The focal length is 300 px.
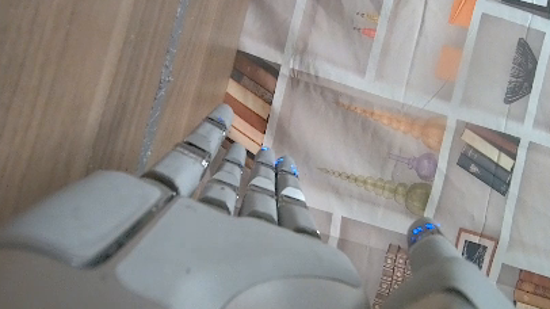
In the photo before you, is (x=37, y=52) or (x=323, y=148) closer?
(x=37, y=52)

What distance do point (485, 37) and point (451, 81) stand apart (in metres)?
0.096

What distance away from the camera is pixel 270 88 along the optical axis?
1.749 ft

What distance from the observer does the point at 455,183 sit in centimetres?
53.4

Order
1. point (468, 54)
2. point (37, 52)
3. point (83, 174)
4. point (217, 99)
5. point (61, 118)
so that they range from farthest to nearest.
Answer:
point (468, 54)
point (217, 99)
point (83, 174)
point (61, 118)
point (37, 52)

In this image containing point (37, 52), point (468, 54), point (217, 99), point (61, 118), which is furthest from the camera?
point (468, 54)

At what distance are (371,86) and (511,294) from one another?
43.2 cm

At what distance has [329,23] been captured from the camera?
0.532 metres

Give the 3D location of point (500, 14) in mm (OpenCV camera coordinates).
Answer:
(407, -234, 521)

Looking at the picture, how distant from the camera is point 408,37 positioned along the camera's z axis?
1.733ft

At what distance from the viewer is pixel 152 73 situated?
0.799 feet

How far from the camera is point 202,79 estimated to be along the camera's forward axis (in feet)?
1.240

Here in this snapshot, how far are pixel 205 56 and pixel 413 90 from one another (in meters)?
0.372

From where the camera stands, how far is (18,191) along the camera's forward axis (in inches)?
5.72

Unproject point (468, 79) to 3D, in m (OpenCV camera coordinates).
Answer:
(0.349, -0.126, 0.528)

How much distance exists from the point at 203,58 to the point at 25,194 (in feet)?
0.814

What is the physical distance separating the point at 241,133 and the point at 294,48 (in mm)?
168

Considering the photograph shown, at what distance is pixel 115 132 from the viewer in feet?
0.699

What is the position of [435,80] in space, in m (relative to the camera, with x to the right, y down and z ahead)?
(0.290, -0.124, 0.529)

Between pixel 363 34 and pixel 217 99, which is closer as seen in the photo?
pixel 217 99

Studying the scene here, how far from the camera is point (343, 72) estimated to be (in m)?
0.532

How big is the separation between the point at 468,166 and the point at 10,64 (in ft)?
2.011
